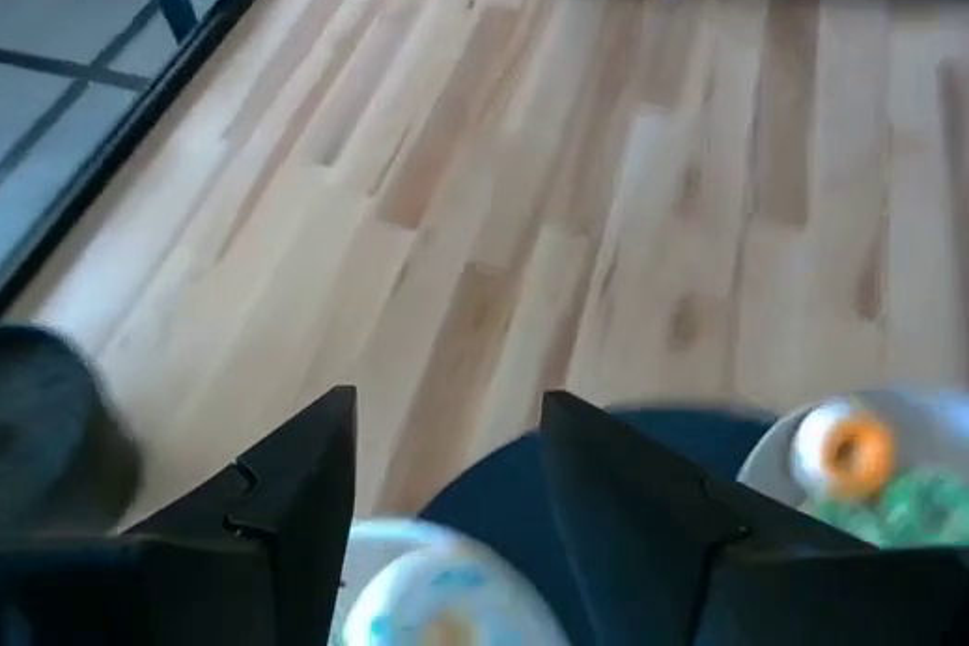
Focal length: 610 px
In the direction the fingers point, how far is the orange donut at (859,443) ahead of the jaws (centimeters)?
17.9
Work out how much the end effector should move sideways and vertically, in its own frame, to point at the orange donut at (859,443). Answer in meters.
0.230 to the right; 0.116 down
